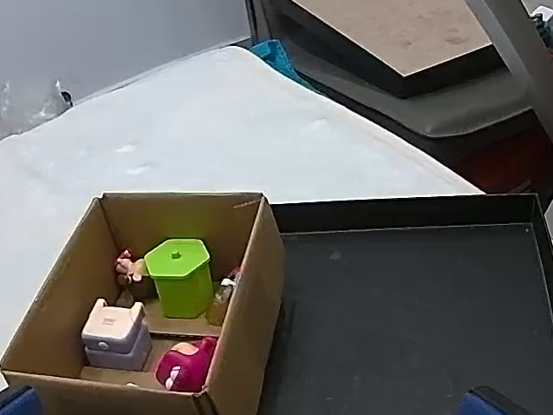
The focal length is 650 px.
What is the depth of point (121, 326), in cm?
48.2
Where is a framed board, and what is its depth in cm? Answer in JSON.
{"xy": [396, 10], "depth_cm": 95.2}
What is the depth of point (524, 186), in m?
0.940
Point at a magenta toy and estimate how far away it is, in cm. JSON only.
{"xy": [185, 362], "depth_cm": 44.0}
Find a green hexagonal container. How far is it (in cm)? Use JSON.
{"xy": [181, 277], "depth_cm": 50.2}
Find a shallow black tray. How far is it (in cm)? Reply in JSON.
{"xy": [413, 358], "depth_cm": 47.1}
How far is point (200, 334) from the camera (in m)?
0.509
